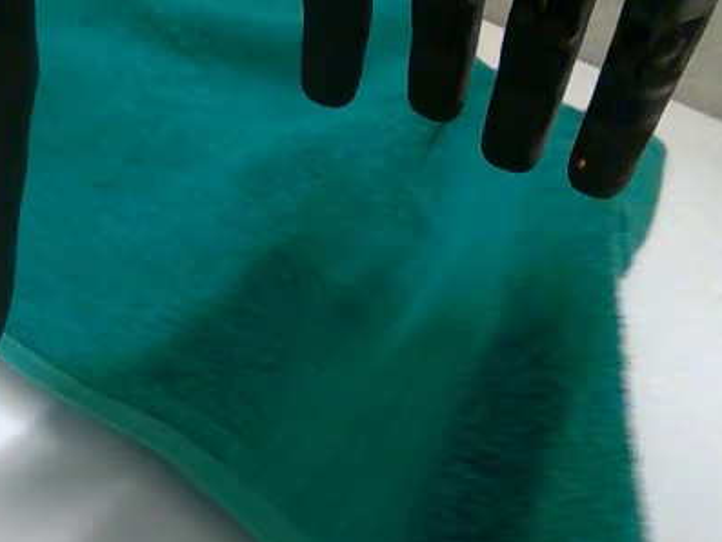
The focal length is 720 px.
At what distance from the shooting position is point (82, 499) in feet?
0.800

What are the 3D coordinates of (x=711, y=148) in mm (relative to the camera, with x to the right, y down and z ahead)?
(274, -95, 581)

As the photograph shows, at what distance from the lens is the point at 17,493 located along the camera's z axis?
9.38 inches

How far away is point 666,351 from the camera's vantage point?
0.385 m

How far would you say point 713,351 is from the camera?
0.396 m

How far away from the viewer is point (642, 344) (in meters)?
0.383

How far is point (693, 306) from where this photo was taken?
419mm

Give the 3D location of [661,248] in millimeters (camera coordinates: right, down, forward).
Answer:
(184, -14, 453)

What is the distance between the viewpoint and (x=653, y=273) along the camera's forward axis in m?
0.432

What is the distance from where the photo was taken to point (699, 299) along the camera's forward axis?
0.426m

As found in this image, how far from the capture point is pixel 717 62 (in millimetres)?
613

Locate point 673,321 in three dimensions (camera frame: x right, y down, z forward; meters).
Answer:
(0.172, 0.028, 0.405)
